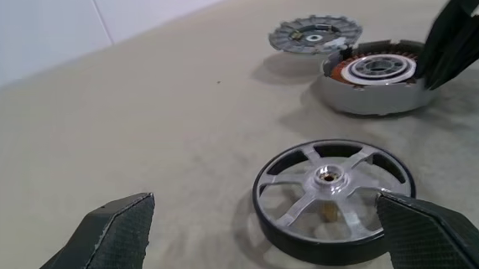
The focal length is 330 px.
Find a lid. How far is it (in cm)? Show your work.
Location: (314, 34)
Edges: (269, 34), (360, 34)
Apparent size = 360 - 269 = 91 px
True size ≈ 9.0 cm
Depth = focal length * true size / apparent size = 330 * 9.0 / 91 = 32.6 cm
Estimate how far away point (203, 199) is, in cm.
23.0
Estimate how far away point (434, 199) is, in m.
0.185
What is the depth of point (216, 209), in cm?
22.0
